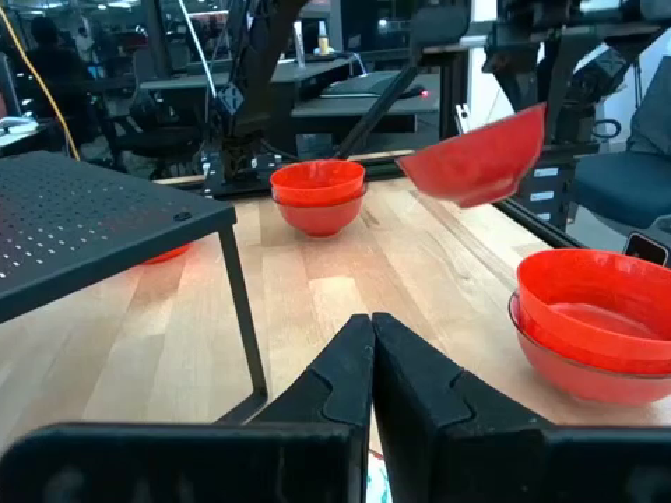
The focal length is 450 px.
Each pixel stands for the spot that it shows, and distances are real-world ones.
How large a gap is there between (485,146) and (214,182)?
19.94 inches

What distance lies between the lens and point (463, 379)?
7.1cm

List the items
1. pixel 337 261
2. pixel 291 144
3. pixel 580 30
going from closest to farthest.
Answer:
1. pixel 580 30
2. pixel 337 261
3. pixel 291 144

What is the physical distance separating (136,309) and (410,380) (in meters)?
0.441

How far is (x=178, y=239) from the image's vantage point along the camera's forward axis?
240mm

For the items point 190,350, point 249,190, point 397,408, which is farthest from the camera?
point 249,190

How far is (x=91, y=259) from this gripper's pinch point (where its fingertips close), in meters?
0.161

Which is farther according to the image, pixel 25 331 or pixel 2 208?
pixel 25 331

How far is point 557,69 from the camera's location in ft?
1.104

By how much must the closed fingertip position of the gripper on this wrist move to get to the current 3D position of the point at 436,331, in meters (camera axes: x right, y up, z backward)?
(0.077, -0.048, -0.276)

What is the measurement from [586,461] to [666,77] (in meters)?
2.286

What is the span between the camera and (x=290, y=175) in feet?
1.918

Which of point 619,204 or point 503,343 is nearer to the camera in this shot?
point 503,343

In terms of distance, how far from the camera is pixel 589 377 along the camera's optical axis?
0.873ft

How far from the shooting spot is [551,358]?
280 mm

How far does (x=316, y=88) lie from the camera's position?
1260mm

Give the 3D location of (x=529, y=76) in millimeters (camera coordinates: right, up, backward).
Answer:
(147, 133, -344)

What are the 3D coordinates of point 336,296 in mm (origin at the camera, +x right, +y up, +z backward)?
(1, -45, -450)

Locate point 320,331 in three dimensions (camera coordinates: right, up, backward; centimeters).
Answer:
(-1.3, -7.1, -39.8)

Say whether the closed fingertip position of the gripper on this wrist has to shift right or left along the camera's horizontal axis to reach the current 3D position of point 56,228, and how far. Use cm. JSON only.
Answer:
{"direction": "left", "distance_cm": 16.4}

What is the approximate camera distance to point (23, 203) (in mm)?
296

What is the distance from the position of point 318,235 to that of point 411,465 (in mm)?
504

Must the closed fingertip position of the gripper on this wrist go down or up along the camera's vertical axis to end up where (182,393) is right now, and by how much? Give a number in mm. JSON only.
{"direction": "down", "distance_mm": 87}

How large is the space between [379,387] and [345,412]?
1.18 inches

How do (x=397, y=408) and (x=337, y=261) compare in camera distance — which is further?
(x=337, y=261)

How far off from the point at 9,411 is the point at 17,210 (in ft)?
0.532

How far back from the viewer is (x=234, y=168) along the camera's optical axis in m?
0.731
